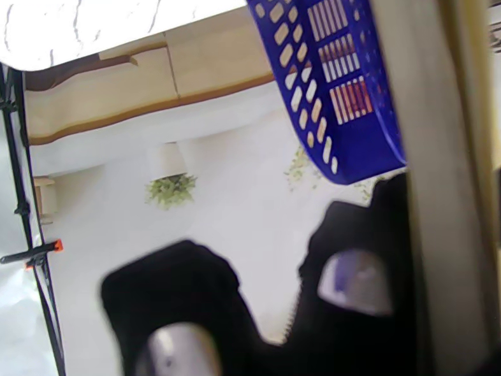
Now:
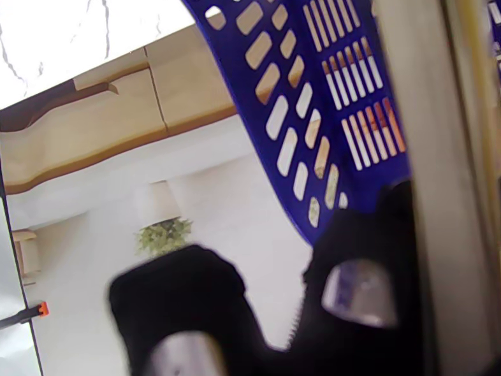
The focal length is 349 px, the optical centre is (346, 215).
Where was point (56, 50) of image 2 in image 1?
[112, 24]
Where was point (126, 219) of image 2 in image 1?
[138, 172]
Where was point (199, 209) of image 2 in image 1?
[204, 169]
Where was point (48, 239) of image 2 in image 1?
[66, 185]
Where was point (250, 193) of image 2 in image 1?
[246, 156]
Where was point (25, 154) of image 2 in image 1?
[48, 111]
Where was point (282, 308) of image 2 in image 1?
[268, 250]
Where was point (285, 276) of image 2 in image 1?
[272, 224]
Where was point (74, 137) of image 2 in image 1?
[98, 100]
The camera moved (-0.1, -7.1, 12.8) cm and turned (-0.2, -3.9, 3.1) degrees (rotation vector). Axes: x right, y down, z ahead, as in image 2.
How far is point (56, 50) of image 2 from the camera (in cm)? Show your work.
In image 1: (112, 24)
Lens distortion: too large to triangulate
Depth ≈ 33.8 cm
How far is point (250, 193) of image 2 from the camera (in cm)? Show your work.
In image 1: (246, 156)
Lens distortion: small
Corrected for the turn = (246, 156) rotated by (0.2, 3.9, -3.1) degrees = (268, 161)
Disparity in y = 161 − 193 = -32 px
Pixels from centre = 161 − 215 = -54 px
Depth = (focal length × move down − pixels from centre × move ahead) / disparity = (349 × (-7.1) − (-54) × 12.8) / (-32) = (-2477.9 − (-691.2)) / (-32) = -1786.7 / (-32) = 55.8 cm
